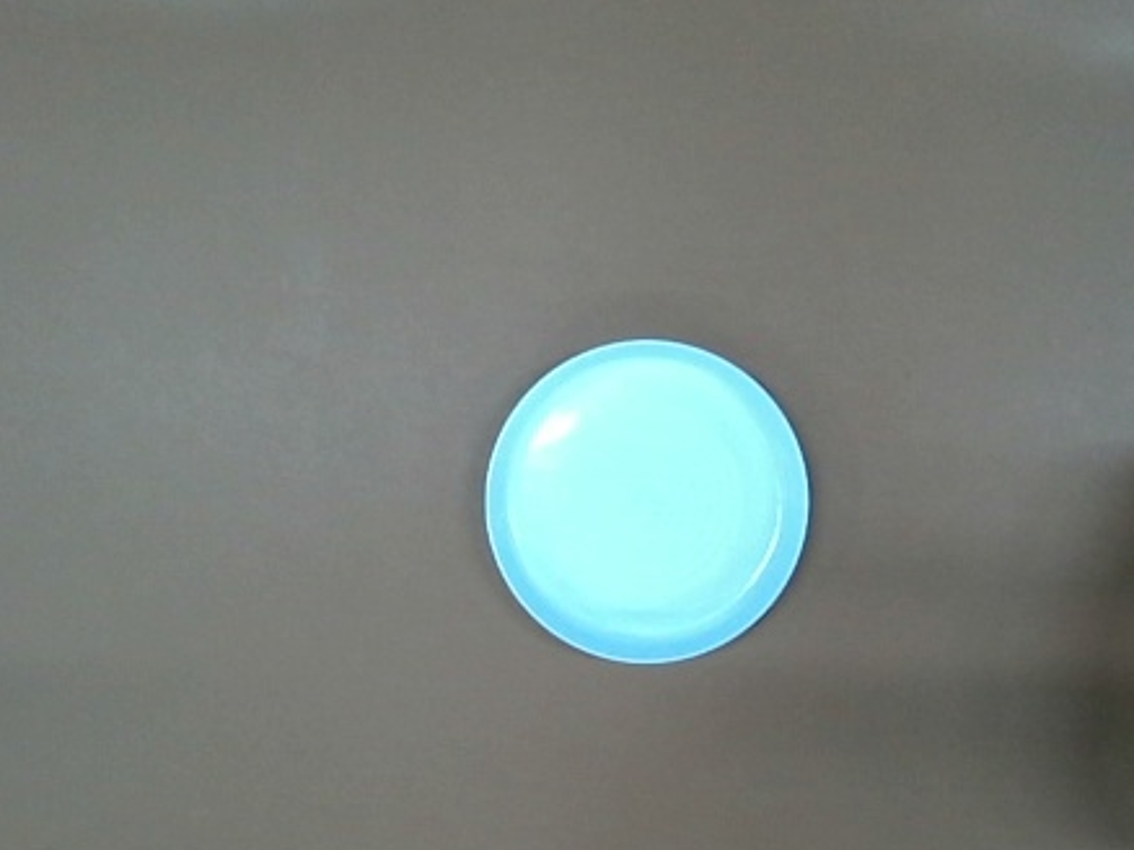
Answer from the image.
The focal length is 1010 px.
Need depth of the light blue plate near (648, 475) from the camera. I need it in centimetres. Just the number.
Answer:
58.9
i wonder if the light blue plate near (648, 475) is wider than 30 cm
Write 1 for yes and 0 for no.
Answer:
0
